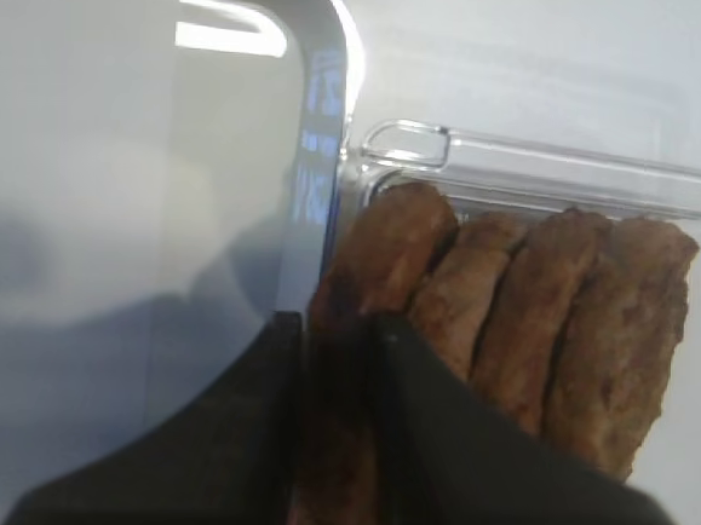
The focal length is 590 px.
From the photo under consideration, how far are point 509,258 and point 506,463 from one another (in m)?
0.085

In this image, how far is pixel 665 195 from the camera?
208 millimetres

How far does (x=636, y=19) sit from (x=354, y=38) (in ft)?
0.341

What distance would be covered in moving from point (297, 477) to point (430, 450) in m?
0.055

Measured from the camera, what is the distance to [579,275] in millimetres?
146

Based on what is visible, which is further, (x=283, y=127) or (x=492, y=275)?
(x=283, y=127)

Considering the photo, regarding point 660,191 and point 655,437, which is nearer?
point 660,191

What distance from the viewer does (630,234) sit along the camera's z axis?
0.159 meters

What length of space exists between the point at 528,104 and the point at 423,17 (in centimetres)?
4.5

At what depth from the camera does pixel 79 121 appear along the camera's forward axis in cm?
16.4

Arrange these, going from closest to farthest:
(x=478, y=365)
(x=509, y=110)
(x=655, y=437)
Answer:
(x=478, y=365), (x=509, y=110), (x=655, y=437)

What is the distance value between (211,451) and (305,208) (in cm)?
11.6

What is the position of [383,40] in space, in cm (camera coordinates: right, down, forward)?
(1.0, -6.8, 17.9)

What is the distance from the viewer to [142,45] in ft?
0.535

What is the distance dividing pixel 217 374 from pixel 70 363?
0.043m

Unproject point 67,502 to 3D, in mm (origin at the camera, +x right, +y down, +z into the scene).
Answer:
(-25, 21, 54)

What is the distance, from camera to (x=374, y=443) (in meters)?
0.113

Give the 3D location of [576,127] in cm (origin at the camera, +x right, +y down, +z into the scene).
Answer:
(7.6, -4.5, 19.8)

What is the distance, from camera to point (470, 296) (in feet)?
0.434

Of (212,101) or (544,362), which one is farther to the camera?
(212,101)

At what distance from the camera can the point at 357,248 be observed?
0.408 ft

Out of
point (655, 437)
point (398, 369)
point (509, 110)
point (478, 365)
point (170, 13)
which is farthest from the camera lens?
point (655, 437)

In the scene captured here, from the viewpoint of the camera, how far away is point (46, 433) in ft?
0.589
